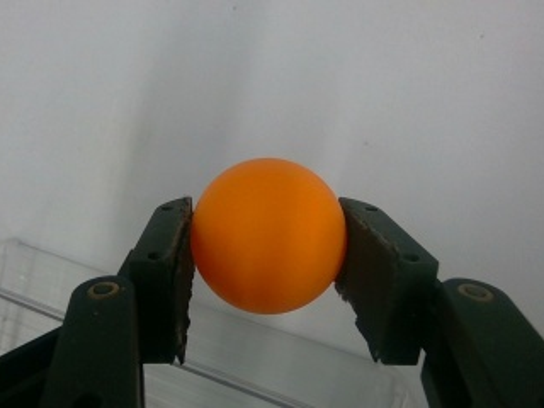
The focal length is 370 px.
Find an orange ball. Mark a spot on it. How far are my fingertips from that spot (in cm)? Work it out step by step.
Where the fingertips would meet: at (266, 225), depth ≈ 11.2 cm
Orange ball: at (269, 221), depth ≈ 7.3 cm
Ahead = object depth - fingertip depth = 7.3 - 11.2 = -3.9 cm
Right of the fingertips ≈ -0.3 cm
Down from the fingertips ≈ -0.3 cm
Total distance = sqrt(ahead^2 + right^2 + down^2) = sqrt((-3.9)^2 + (-0.3)^2 + (-0.3)^2) = 3.9 cm
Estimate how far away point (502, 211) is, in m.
0.171
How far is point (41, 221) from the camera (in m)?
0.233
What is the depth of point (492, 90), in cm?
17.2
